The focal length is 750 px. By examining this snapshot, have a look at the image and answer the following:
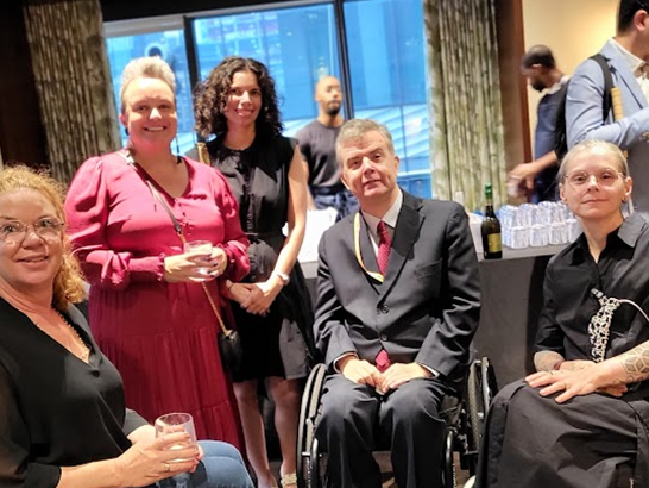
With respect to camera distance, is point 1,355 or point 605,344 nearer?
point 1,355

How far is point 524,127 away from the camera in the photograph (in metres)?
5.28

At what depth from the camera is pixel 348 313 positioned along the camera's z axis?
221cm

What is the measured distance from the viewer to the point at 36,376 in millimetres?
1401

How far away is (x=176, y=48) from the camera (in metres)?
6.60

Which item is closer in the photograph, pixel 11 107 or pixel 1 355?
pixel 1 355

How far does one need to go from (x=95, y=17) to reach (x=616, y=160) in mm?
5045

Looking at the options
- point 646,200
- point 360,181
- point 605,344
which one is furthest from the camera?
point 646,200

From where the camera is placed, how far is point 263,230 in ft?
8.34

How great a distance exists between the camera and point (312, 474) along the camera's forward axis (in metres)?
1.84

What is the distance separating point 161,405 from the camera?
210cm

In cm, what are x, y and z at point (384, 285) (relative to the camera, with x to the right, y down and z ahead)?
(17, 12, 215)

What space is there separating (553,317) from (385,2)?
5.47 metres

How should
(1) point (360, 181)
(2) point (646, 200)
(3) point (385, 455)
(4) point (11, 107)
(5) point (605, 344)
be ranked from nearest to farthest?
(5) point (605, 344)
(1) point (360, 181)
(2) point (646, 200)
(3) point (385, 455)
(4) point (11, 107)

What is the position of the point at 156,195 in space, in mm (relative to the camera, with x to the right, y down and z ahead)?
(-472, -134, 2104)

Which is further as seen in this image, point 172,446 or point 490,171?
point 490,171

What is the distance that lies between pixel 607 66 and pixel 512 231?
2.48 ft

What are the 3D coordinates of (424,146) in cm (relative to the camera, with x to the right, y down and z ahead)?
(96, -92, 720)

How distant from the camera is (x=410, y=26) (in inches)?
273

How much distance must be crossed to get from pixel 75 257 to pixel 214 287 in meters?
0.44

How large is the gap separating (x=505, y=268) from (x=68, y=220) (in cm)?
170

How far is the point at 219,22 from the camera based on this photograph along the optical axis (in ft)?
21.7

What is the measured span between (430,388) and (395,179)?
2.05 ft
